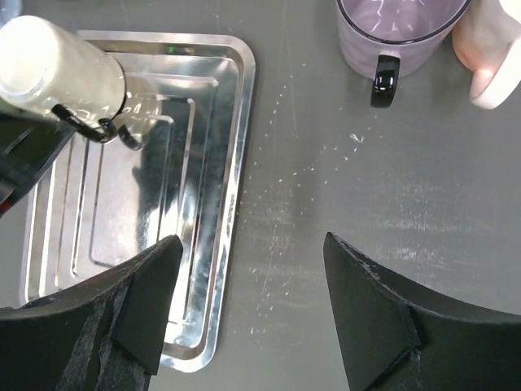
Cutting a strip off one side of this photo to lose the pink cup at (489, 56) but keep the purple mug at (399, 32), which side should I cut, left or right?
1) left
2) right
2
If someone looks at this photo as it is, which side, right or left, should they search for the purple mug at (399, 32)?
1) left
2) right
2
